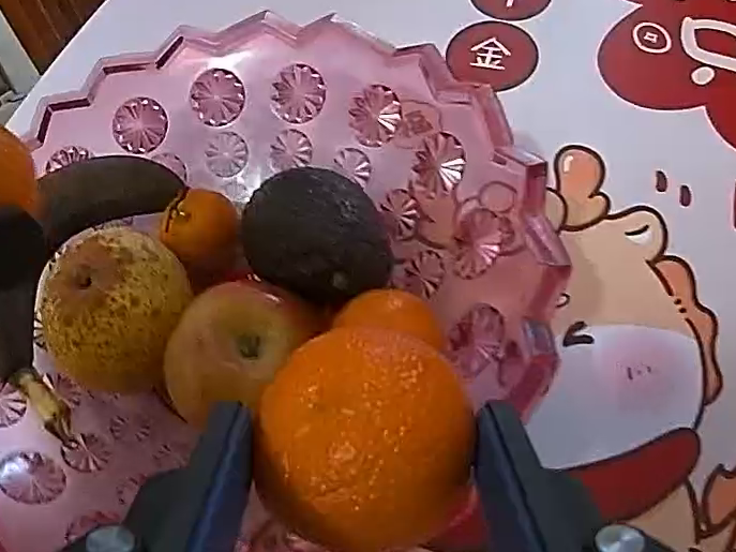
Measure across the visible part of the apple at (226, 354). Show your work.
True span ≈ 5.7 cm
Endpoints: (183, 417), (270, 290)
Span in pixels = √((270 - 183)² + (417 - 290)²) = 154 px
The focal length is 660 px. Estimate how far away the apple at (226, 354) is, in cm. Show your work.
Depth = focal length × true span / span in pixels = 660 × 5.7 / 154 = 24.4 cm
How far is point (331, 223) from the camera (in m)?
0.248
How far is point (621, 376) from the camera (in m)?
0.263
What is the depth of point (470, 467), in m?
0.114
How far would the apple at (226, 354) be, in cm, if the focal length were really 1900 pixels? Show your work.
Depth = focal length × true span / span in pixels = 1900 × 5.7 / 154 = 70.3 cm
